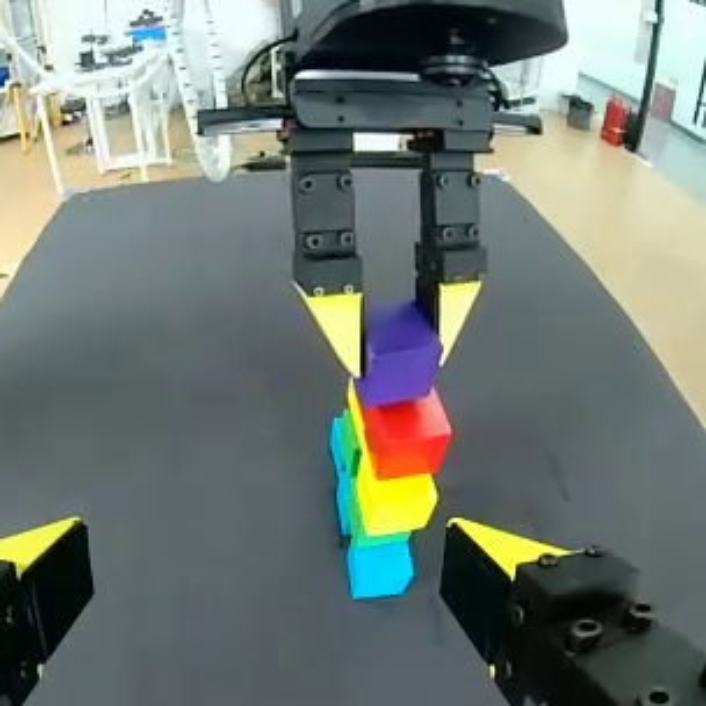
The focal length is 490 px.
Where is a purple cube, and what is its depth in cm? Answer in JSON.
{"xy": [400, 342], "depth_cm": 18.9}
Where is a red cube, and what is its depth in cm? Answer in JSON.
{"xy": [405, 440], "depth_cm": 19.7}
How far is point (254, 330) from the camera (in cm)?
42.9
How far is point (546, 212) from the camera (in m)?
2.33
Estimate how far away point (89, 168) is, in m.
2.86
